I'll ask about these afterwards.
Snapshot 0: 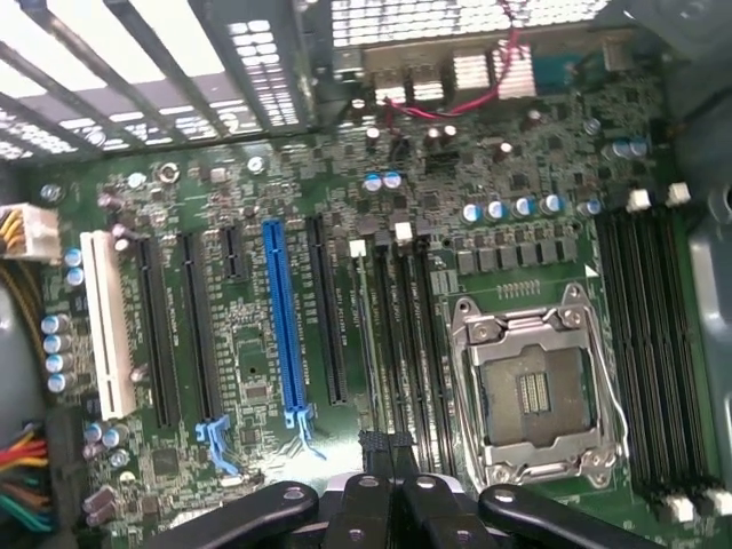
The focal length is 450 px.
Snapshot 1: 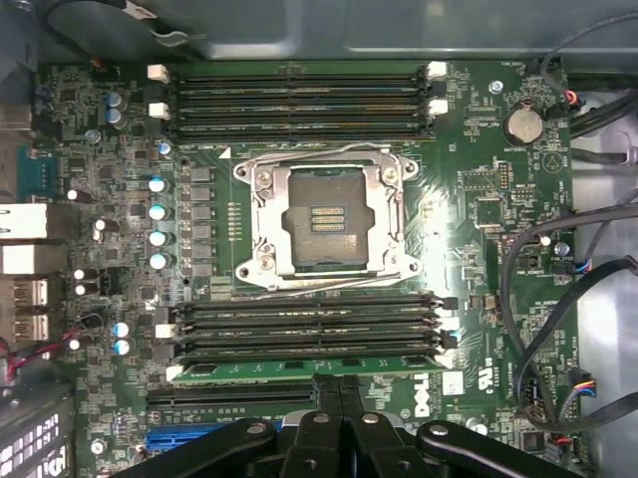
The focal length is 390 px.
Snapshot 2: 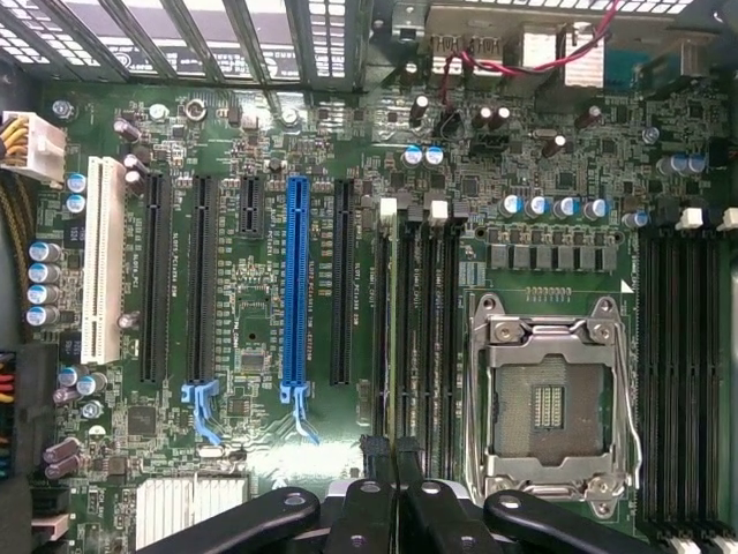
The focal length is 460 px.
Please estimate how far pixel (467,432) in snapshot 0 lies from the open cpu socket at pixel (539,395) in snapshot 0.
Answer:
It comes to 4.0 centimetres.
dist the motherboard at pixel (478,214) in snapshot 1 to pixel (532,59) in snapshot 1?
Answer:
Somewhere around 9.8 centimetres.
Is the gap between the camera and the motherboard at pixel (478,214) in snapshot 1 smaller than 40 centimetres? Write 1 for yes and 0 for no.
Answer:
1
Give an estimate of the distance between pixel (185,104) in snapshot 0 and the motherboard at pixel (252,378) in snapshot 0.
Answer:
My estimate is 12.6 centimetres.
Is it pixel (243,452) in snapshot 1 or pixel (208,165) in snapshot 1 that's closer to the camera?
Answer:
The closer one is pixel (243,452) in snapshot 1.
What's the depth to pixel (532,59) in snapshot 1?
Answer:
22.7 centimetres.
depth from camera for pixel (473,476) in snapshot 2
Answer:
Maybe 20.5 centimetres.
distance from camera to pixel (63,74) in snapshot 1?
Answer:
I'd say 21.8 centimetres.
